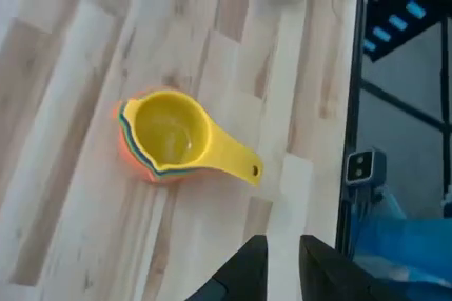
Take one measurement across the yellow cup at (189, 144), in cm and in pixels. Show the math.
Real size ≈ 7.3 cm
Endpoints: (189, 174), (191, 98)
Apparent size = √((191 - 189)² + (174 - 98)²) = 76 px
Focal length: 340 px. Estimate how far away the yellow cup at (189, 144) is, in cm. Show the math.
Depth = focal length · real size / apparent size = 340 · 7.3 / 76 = 32.7 cm
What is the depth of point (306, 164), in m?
0.450
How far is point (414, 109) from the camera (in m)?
2.030
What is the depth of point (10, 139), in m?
0.295
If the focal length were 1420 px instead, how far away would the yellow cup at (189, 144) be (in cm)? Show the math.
Depth = focal length · real size / apparent size = 1420 · 7.3 / 76 = 136.4 cm
